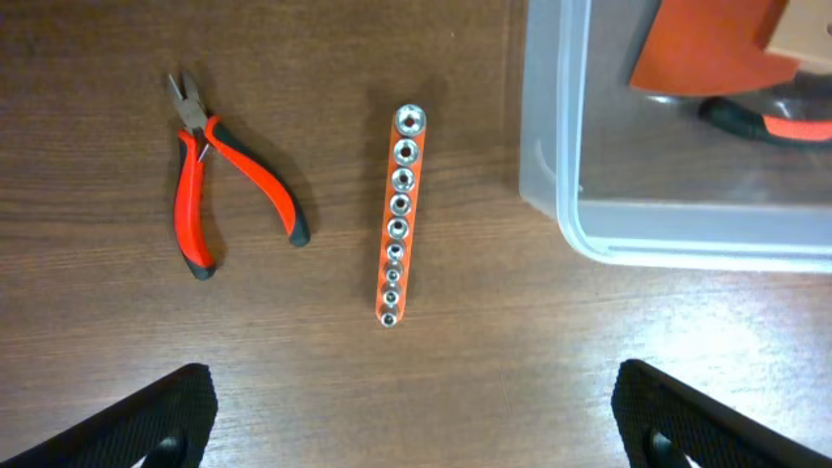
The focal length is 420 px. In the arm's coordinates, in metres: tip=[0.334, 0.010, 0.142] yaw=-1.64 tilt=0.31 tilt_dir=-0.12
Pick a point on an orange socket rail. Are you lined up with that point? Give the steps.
Orange socket rail: pixel (406, 155)
Where the gripper would land: (411, 256)
Error right in the image ≈ -0.003 m
Error up in the image ≈ 0.056 m
Image right, in the arm's axes = (cos(yaw), sin(yaw)) = (cos(-1.64), sin(-1.64)) = (-0.069, -0.998)
Image up, in the arm's axes = (-sin(yaw), cos(yaw)) = (0.998, -0.069)
Move = error right · image right + error up · image up = -0.003 · (-0.069, -0.998) + 0.056 · (0.998, -0.069) = (0.056, -0.001) m
Target = tip + move = (0.334, 0.010) + (0.056, -0.001) = (0.390, 0.009) m
Distance to move = √(0.056² + (-0.001)²) = 0.056 m
Lined up (within 0.02 m)? 0.056 ≥ 0.02, so no
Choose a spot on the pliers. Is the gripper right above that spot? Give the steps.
Pliers: pixel (203, 134)
Where the gripper would land: (411, 256)
Error right in the image ≈ -0.113 m
Error up in the image ≈ 0.066 m
Image right, in the arm's axes = (cos(yaw), sin(yaw)) = (cos(-1.64), sin(-1.64)) = (-0.069, -0.998)
Image up, in the arm's axes = (-sin(yaw), cos(yaw)) = (0.998, -0.069)
Move = error right · image right + error up · image up = -0.113 · (-0.069, -0.998) + 0.066 · (0.998, -0.069) = (0.074, 0.108) m
Target = tip + move = (0.334, 0.010) + (0.074, 0.108) = (0.408, 0.118) m
Distance to move = √(0.074² + 0.108²) = 0.131 m
Lined up (within 0.02 m)? 0.131 ≥ 0.02, so no
